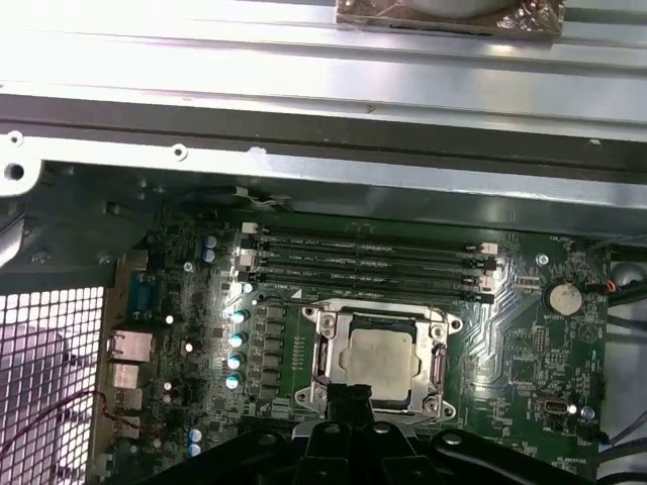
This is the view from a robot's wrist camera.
point (49, 367) or the metal case wall @ (324, 95) nearer camera: point (49, 367)
point (87, 178) distance from viewpoint: 16 cm
the cover @ (383, 315) distance from lens: 25 cm
spatial distance the cover @ (383, 315) to the metal case wall @ (324, 95): 16 cm
distance from camera to point (108, 334): 23 cm
point (414, 147) depth estimate: 11 cm
